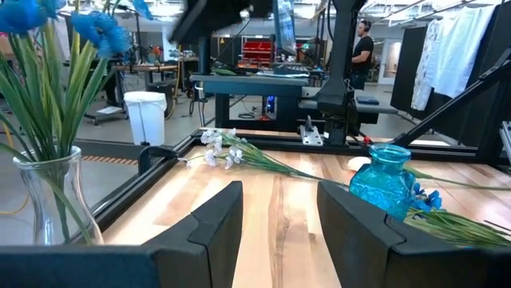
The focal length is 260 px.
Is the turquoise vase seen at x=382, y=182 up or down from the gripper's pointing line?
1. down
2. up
1.
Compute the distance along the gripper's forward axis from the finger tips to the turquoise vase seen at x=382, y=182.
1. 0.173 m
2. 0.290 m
1.
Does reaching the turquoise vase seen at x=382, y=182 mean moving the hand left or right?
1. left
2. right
2.
